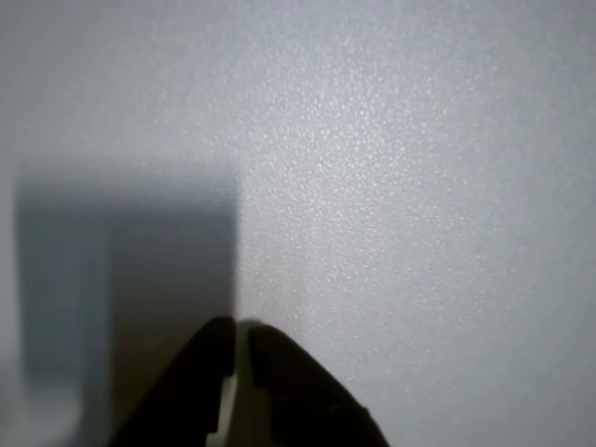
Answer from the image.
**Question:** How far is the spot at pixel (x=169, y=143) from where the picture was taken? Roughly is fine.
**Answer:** Depth: 0.08 m.

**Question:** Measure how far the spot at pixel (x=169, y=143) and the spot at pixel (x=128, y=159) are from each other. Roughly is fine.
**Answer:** It's about 0.01 m.

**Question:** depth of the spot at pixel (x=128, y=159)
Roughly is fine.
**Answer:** The depth is 0.08 m.

